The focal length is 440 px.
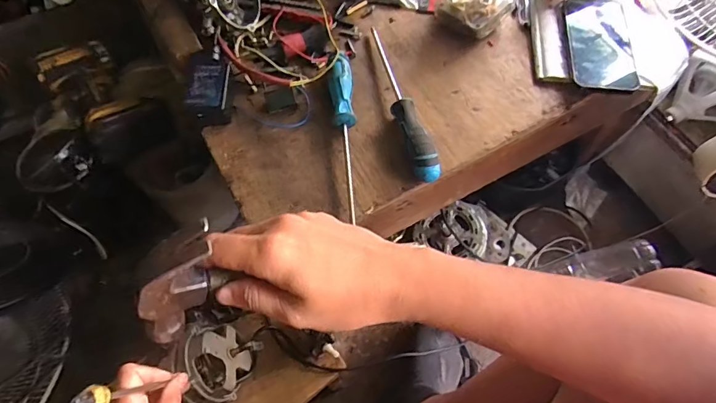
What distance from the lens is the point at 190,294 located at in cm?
27.5

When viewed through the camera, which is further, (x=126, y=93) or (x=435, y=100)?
(x=126, y=93)

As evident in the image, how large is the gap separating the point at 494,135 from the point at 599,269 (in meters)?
0.362

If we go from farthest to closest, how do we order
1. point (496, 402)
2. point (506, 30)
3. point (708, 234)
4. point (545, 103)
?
point (708, 234)
point (506, 30)
point (545, 103)
point (496, 402)

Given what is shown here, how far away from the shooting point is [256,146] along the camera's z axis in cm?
54.2

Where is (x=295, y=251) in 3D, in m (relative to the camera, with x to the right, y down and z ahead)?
(-0.036, 0.029, 0.259)

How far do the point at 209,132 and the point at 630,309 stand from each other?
0.470 metres

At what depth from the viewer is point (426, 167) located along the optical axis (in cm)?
49.0

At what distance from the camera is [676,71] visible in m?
0.626

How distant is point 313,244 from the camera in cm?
26.7

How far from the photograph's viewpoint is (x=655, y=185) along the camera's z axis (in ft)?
2.515

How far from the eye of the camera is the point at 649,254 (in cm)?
67.7

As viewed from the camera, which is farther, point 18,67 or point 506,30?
point 18,67

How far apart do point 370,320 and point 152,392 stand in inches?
11.03

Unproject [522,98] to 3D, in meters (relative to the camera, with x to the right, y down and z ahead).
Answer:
(0.208, -0.130, 0.562)

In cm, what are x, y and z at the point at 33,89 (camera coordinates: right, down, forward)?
(-59.1, -20.5, 81.0)

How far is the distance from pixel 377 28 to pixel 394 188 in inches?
10.06

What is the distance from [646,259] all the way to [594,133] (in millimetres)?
240

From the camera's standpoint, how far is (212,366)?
498 millimetres

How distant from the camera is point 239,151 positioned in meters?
0.537

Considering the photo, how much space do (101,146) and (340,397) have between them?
52.3cm

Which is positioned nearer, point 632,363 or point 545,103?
point 632,363

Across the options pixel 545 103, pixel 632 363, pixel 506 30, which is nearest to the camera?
pixel 632 363
